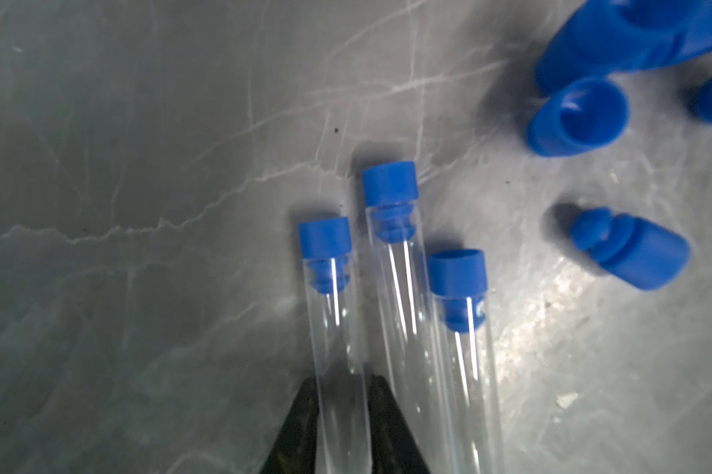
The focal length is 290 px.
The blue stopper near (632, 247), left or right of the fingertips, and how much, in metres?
0.068 m right

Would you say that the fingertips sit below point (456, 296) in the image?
Yep

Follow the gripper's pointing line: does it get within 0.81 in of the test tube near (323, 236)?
Nope

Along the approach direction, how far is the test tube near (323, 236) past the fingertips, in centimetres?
~1.4 cm

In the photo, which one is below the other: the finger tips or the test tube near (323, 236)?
The finger tips

